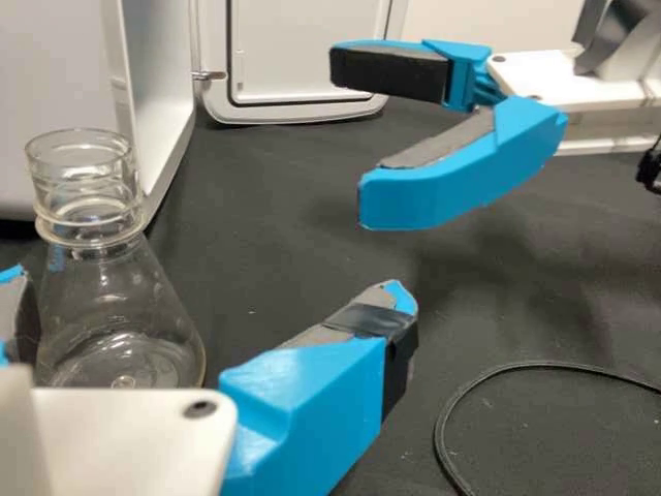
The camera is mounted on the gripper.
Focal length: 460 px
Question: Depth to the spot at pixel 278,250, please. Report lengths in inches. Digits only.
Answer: 14.2

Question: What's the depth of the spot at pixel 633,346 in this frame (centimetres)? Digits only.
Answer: 32.6

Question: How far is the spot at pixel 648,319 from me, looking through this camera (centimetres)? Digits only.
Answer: 35.5

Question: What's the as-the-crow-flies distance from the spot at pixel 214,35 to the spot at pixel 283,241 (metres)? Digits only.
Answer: 0.258

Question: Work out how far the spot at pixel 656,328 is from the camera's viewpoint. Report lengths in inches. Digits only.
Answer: 13.7

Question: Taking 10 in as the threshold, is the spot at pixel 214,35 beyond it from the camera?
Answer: yep

